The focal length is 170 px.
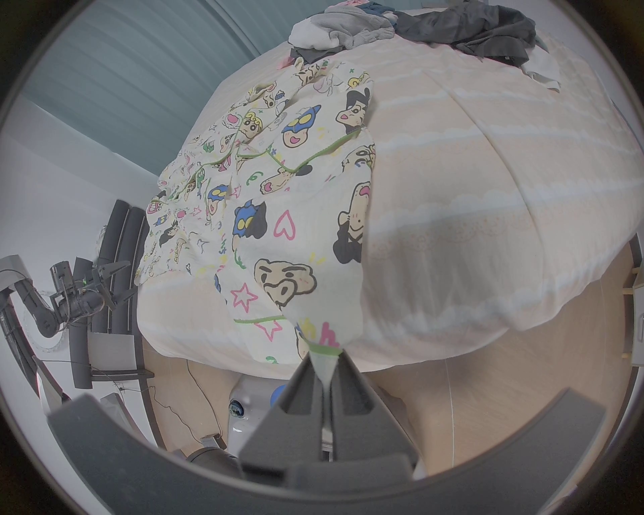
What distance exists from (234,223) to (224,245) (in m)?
0.03

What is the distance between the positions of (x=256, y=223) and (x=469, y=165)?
18.9cm

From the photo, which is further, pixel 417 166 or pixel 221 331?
pixel 221 331

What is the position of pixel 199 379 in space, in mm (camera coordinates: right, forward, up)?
(-690, 720, -683)

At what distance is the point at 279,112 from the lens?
214 millimetres

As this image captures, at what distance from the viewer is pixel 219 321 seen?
0.534 ft

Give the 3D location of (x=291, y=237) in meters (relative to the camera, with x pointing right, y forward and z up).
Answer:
(-0.022, 0.124, 0.015)

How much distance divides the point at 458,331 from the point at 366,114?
0.23 metres

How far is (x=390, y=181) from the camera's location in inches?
5.17

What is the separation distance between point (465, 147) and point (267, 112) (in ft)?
0.91

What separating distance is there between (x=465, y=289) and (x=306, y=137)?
19.2 centimetres

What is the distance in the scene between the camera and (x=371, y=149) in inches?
5.48

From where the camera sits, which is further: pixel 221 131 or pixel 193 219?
pixel 221 131

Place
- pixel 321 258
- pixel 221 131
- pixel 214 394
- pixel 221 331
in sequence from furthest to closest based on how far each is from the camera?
pixel 214 394 > pixel 221 131 > pixel 221 331 > pixel 321 258

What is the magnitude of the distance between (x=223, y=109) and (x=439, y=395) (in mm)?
1095

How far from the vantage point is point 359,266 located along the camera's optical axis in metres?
0.11

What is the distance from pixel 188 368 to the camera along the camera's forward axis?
775mm

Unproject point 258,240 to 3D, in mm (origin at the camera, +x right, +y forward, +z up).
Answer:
(-52, 134, 13)

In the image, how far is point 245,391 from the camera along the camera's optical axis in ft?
1.07

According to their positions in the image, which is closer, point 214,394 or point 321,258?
point 321,258

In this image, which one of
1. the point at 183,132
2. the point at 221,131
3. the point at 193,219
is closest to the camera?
the point at 193,219

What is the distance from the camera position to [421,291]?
0.11 m

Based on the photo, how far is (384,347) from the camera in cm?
12.0
